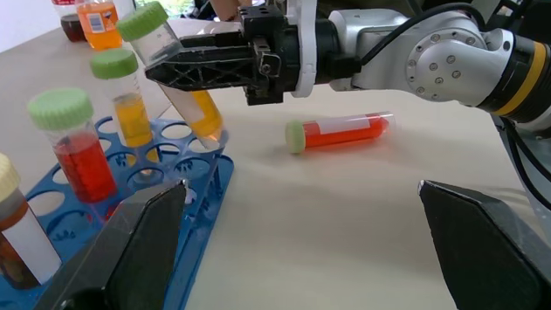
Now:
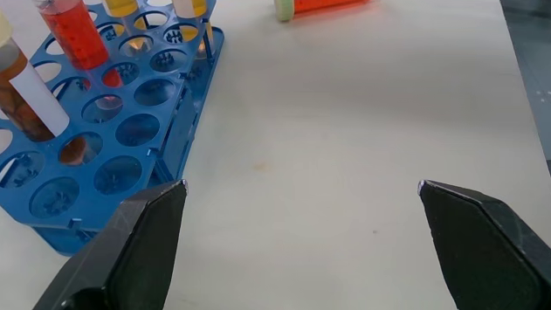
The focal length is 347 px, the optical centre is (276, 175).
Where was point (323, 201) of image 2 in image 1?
out of view
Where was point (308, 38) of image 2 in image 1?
[318, 172]
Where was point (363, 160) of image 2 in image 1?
out of view
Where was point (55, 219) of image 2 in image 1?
out of view
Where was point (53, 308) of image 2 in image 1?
on the gripper
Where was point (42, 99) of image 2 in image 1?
[34, 245]
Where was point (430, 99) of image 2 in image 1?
hidden
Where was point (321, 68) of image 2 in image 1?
[332, 205]
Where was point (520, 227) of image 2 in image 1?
on the gripper
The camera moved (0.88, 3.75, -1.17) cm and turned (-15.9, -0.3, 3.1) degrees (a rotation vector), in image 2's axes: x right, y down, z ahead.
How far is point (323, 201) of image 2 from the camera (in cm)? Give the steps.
Same point in image 1: out of view, so can't triangulate
Depth ≈ 23.9 cm
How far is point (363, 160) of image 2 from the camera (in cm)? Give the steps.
Same point in image 1: out of view, so can't triangulate
Depth ≈ 25.6 cm
